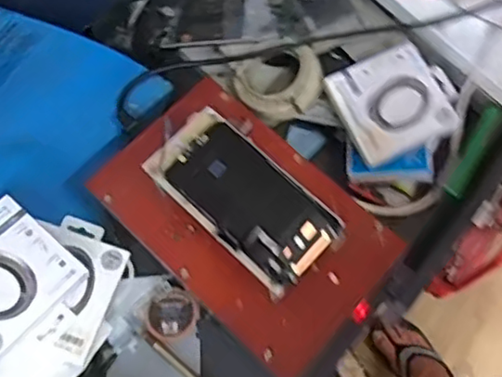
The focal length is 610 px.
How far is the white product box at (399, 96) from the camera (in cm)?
64.6
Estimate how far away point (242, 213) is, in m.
0.509
